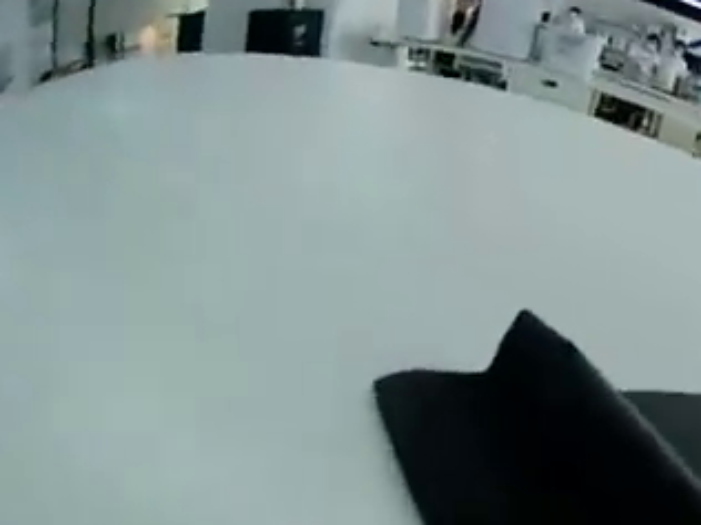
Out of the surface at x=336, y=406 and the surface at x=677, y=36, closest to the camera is the surface at x=336, y=406.
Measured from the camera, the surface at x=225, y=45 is 275 cm away.
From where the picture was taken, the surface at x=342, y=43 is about 238 cm away.
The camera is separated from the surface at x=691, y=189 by 51 cm.
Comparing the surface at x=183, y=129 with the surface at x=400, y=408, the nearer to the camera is the surface at x=400, y=408.
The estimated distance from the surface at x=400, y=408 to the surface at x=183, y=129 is 46 cm.
